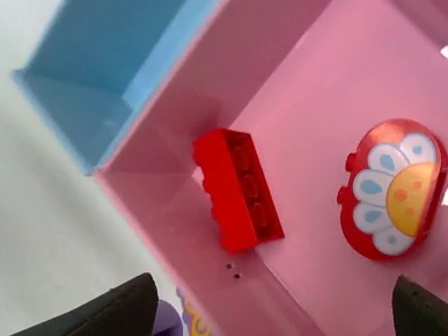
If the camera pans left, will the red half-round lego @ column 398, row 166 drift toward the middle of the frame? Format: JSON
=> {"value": "no"}
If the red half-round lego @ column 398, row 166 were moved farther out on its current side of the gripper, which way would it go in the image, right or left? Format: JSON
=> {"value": "right"}
